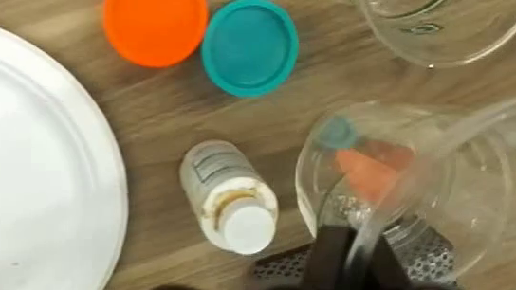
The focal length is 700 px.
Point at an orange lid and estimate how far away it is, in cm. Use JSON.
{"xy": [156, 10], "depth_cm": 34.3}
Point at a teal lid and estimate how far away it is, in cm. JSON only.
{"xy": [248, 48], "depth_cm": 36.2}
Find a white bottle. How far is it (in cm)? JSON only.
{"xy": [232, 197], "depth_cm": 35.5}
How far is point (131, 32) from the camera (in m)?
0.34
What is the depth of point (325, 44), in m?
0.42
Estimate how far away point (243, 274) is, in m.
0.46
